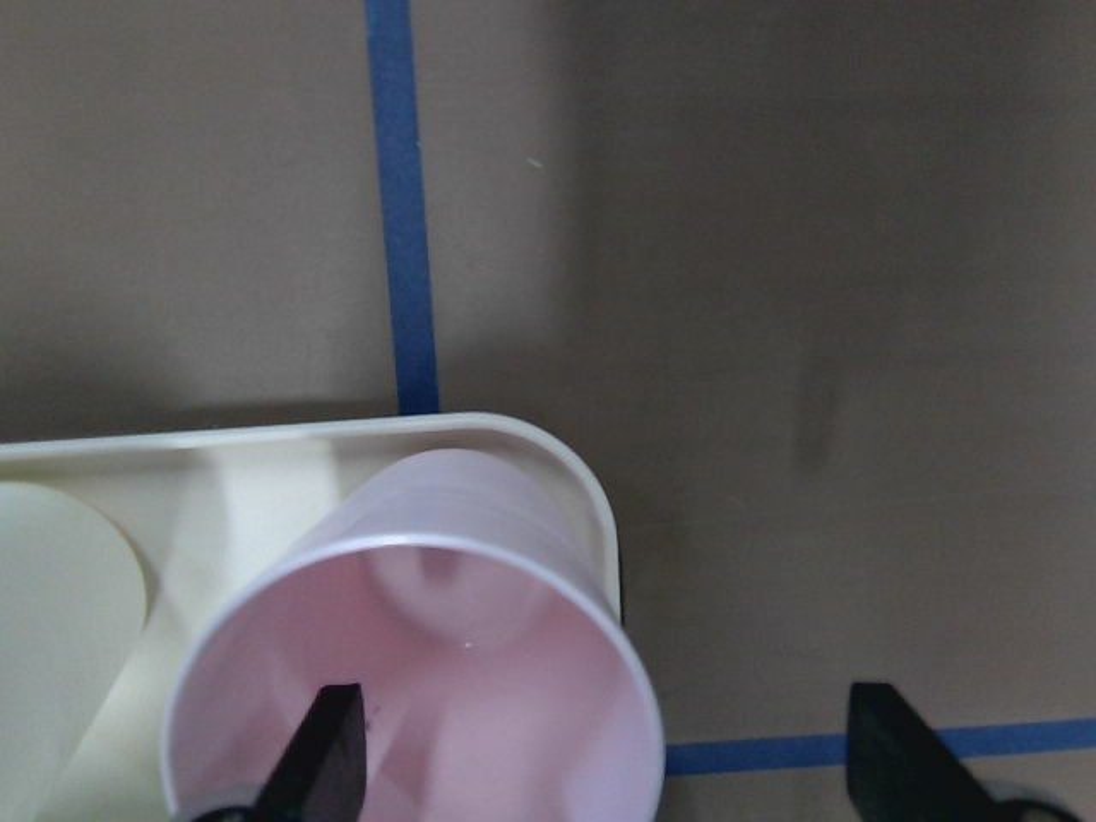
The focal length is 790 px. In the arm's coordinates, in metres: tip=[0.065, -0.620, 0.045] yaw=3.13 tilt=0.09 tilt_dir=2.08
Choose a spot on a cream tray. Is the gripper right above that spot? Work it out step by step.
Cream tray: at (533, 449)
Going straight down, the gripper lands at: (613, 699)
Offset right in the picture ≈ -0.014 m
Offset up in the picture ≈ 0.042 m
Picture right, in the arm's axes = (cos(yaw), sin(yaw)) = (cos(3.13), sin(3.13)) = (-1.000, 0.012)
Picture up, in the arm's axes = (-sin(yaw), cos(yaw)) = (-0.012, -1.000)
Move = offset right × picture right + offset up × picture up = -0.014 × (-1.000, 0.012) + 0.042 × (-0.012, -1.000) = (0.013, -0.042) m
New position = tip + move = (0.065, -0.620) + (0.013, -0.042) = (0.078, -0.662) m
Distance to move = √(0.013² + (-0.042)²) = 0.044 m
Lined up (within 0.02 m)? 0.044 ≥ 0.02, so no
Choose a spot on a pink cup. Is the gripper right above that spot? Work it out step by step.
Pink cup: at (430, 670)
Going straight down, the gripper lands at: (613, 699)
Offset right in the picture ≈ -0.041 m
Offset up in the picture ≈ -0.010 m (as if seen from straight overhead; perspective puts the point's pixel above the landing spot)
Picture right, in the arm's axes = (cos(yaw), sin(yaw)) = (cos(3.13), sin(3.13)) = (-1.000, 0.012)
Picture up, in the arm's axes = (-sin(yaw), cos(yaw)) = (-0.012, -1.000)
Move = offset right × picture right + offset up × picture up = -0.041 × (-1.000, 0.012) + (-0.010) × (-0.012, -1.000) = (0.041, 0.010) m
New position = tip + move = (0.065, -0.620) + (0.041, 0.010) = (0.106, -0.610) m
Distance to move = √(0.041² + 0.010²) = 0.042 m
Lined up (within 0.02 m)? 0.042 ≥ 0.02, so no
